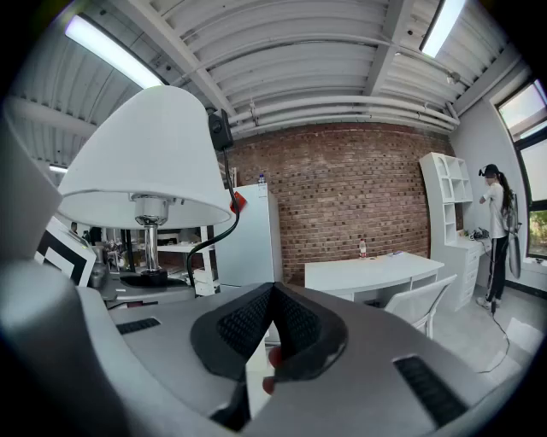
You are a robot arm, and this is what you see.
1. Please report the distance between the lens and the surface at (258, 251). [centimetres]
Approximately 97 centimetres.
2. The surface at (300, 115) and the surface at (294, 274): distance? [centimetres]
Approximately 194 centimetres.
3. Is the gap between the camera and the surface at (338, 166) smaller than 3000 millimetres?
Yep.
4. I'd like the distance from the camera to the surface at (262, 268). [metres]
Approximately 0.96 metres.
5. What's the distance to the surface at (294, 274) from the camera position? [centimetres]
Approximately 149 centimetres.
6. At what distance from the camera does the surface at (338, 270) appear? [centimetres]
Approximately 101 centimetres.
